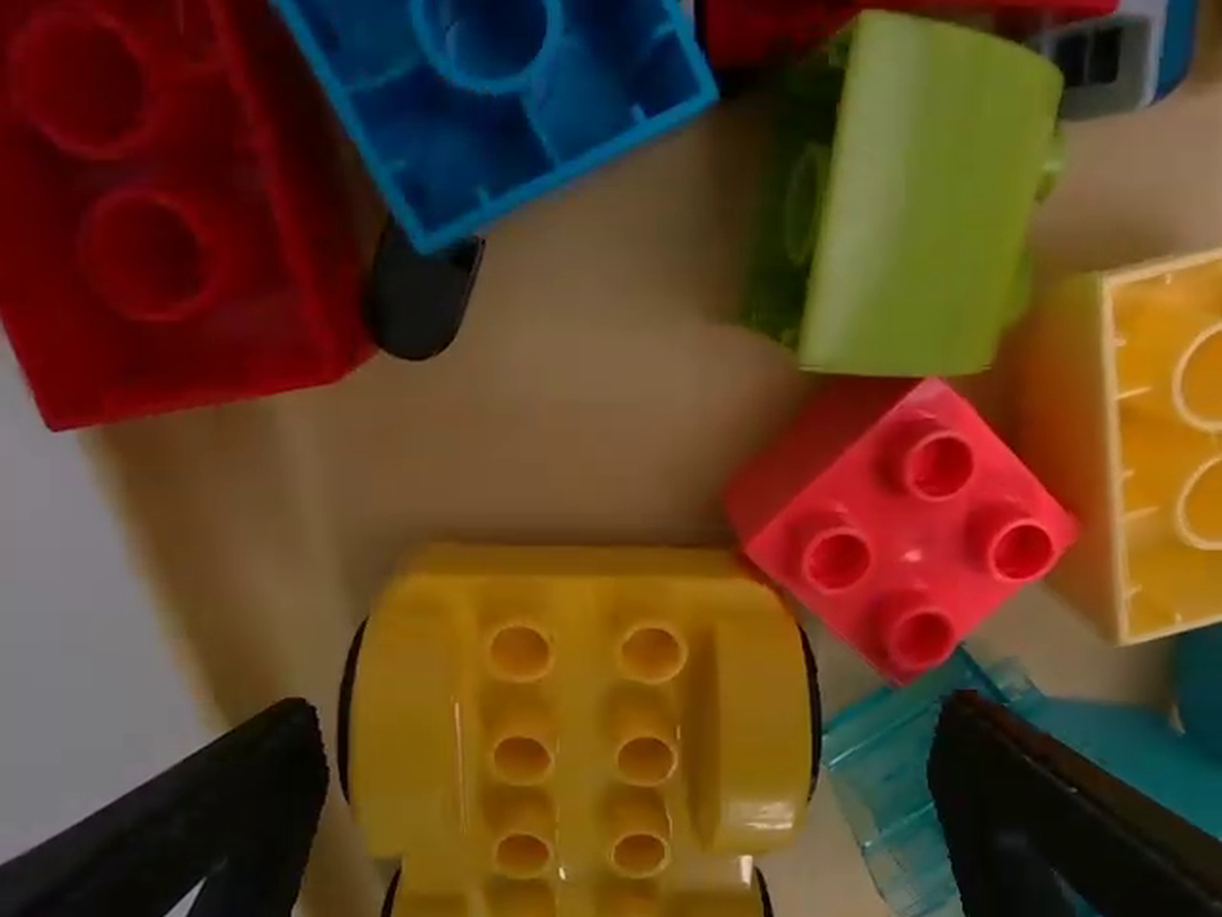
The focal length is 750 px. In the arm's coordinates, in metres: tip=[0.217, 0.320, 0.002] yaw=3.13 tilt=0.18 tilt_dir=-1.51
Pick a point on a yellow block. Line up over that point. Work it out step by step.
Yellow block: pixel (1159, 461)
Spot straight below the gripper: (631, 736)
Gap right in the picture ≈ 0.069 m
Gap up in the picture ≈ 0.033 m
Picture right, in the arm's axes = (cos(yaw), sin(yaw)) = (cos(3.13), sin(3.13)) = (-1.000, 0.012)
Picture up, in the arm's axes = (-sin(yaw), cos(yaw)) = (-0.012, -1.000)
Move = gap right · picture right + gap up · picture up = 0.069 · (-1.000, 0.012) + 0.033 · (-0.012, -1.000) = (-0.069, -0.032) m
Goal = tip + move = (0.217, 0.320) + (-0.069, -0.032) = (0.148, 0.288) m
Length of the move = √((-0.069)² + (-0.032)²) = 0.076 m
Lined up already (within 0.02 m)? 0.076 ≥ 0.02, so no
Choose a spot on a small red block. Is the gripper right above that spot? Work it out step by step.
Small red block: pixel (898, 526)
Spot straight below the gripper: (631, 736)
Gap right in the picture ≈ 0.034 m
Gap up in the picture ≈ 0.025 m
Picture right, in the arm's axes = (cos(yaw), sin(yaw)) = (cos(3.13), sin(3.13)) = (-1.000, 0.012)
Picture up, in the arm's axes = (-sin(yaw), cos(yaw)) = (-0.012, -1.000)
Move = gap right · picture right + gap up · picture up = 0.034 · (-1.000, 0.012) + 0.025 · (-0.012, -1.000) = (-0.034, -0.025) m
Goal = tip + move = (0.217, 0.320) + (-0.034, -0.025) = (0.183, 0.295) m
Length of the move = √((-0.034)² + (-0.025)²) = 0.042 m
Lined up (within 0.02 m)? 0.042 ≥ 0.02, so no
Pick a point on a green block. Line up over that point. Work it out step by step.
Green block: pixel (927, 213)
Spot straight below the gripper: (631, 736)
Gap right in the picture ≈ 0.031 m
Gap up in the picture ≈ 0.062 m
Picture right, in the arm's axes = (cos(yaw), sin(yaw)) = (cos(3.13), sin(3.13)) = (-1.000, 0.012)
Picture up, in the arm's axes = (-sin(yaw), cos(yaw)) = (-0.012, -1.000)
Move = gap right · picture right + gap up · picture up = 0.031 · (-1.000, 0.012) + 0.062 · (-0.012, -1.000) = (-0.032, -0.062) m
Goal = tip + move = (0.217, 0.320) + (-0.032, -0.062) = (0.185, 0.258) m
Length of the move = √((-0.032)² + (-0.062)²) = 0.070 m
Lined up already (within 0.02 m)? 0.070 ≥ 0.02, so no
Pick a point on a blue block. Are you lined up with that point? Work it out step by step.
Blue block: pixel (518, 115)
Spot straight below the gripper: (631, 736)
Gap right in the picture ≈ -0.011 m
Gap up in the picture ≈ 0.072 m
Picture right, in the arm's axes = (cos(yaw), sin(yaw)) = (cos(3.13), sin(3.13)) = (-1.000, 0.012)
Picture up, in the arm's axes = (-sin(yaw), cos(yaw)) = (-0.012, -1.000)
Move = gap right · picture right + gap up · picture up = -0.011 · (-1.000, 0.012) + 0.072 · (-0.012, -1.000) = (0.010, -0.072) m
Goal = tip + move = (0.217, 0.320) + (0.010, -0.072) = (0.227, 0.248) m
Length of the move = √(0.010² + (-0.072)²) = 0.073 m
Lined up (within 0.02 m)? 0.073 ≥ 0.02, so no
